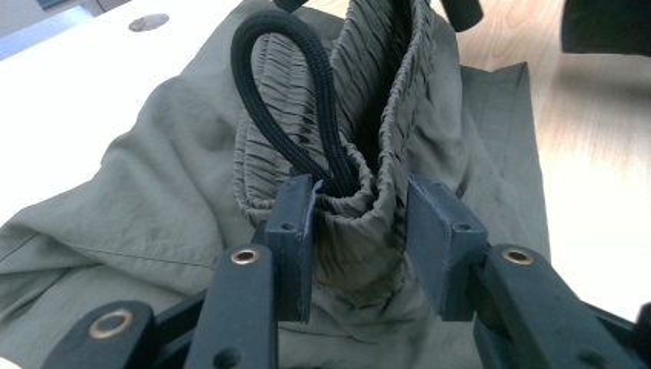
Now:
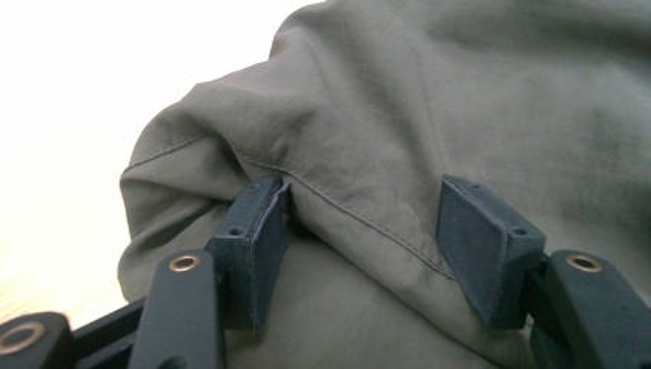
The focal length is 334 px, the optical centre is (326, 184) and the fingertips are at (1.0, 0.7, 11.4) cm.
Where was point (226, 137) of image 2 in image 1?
[54, 235]
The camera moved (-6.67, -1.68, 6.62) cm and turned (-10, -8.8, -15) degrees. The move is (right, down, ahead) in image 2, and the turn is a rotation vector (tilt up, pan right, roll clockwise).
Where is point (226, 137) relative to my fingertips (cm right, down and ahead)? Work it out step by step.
In image 1: (54, 235)
Lens distortion: small
Corrected for the turn = (54, 235) rotated by (10, 8.8, 15) degrees = (132, 116)
Disparity in x = 132 − 226 = -94 px
Pixels from centre = 132 − 326 = -194 px
Depth = (focal length × move right − pixels from centre × move ahead) / disparity = (334 × (-6.67) − (-194) × 6.62) / (-94) = (-2227.78 − (-1284.28)) / (-94) = -943.5 / (-94) = 10.0 cm
Right of the camera = (x − centre x) × depth / focal length = (226 − 326) × 10.0 / 334 = -3.0 cm
Down from the camera = (y − centre y) × depth / focal length = (137 − 184) × 10.0 / 334 = -1.4 cm
Offset = (right, down, depth) − fingertips = (-3.0, -1.4, 10.0) − (1.0, 0.7, 11.4) = (-4.0, -2.1, -1.4) cm
If I closed now, would that point be between the fingertips? no
